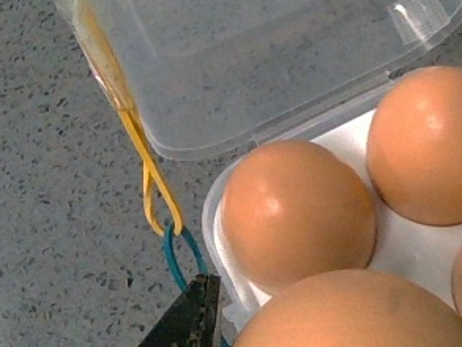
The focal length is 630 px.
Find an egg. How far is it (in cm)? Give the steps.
Location: (439, 156)
Endpoints: (440, 67), (440, 224)
Span in the image = 224 - 67 = 157 px
Actual span ≈ 4.4 cm
Depth = focal length × actual span / span in the image = 630 × 4.4 / 157 = 17.7 cm
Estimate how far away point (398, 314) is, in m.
0.081
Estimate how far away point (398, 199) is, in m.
0.177
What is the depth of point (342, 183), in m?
0.167
